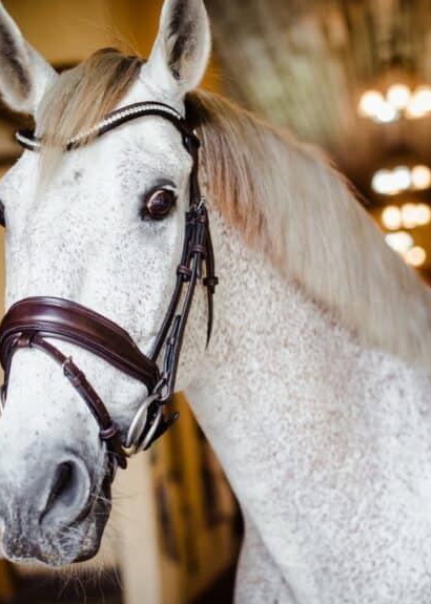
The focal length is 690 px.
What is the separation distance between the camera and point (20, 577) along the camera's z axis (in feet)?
19.6

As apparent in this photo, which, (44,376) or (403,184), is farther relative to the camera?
(403,184)

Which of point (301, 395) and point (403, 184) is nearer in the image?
point (301, 395)

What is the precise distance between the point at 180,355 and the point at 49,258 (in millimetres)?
267

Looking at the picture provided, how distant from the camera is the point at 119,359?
1.00 meters

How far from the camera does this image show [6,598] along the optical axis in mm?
5645

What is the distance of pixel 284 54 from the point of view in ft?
17.6

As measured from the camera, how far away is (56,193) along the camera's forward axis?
3.47ft

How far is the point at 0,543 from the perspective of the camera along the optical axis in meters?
0.93

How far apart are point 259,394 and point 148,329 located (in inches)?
12.5

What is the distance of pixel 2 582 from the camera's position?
18.8 feet

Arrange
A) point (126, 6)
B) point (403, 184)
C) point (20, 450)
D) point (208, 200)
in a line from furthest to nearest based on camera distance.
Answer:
point (403, 184), point (126, 6), point (208, 200), point (20, 450)

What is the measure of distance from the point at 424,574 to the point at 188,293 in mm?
671

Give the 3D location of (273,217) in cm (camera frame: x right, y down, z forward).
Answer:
(11, -16, 133)

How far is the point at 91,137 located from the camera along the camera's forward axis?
3.59 ft

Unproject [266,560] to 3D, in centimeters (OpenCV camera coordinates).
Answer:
(11, 56, 148)

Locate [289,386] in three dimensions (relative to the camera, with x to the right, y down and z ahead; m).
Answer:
(0.14, 0.16, 1.30)

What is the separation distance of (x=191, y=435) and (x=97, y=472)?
5.04m

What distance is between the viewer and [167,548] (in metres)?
4.64

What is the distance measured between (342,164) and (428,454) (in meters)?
7.99

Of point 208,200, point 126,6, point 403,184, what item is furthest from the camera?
point 403,184

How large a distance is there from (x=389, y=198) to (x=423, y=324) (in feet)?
20.6

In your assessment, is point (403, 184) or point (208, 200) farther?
point (403, 184)
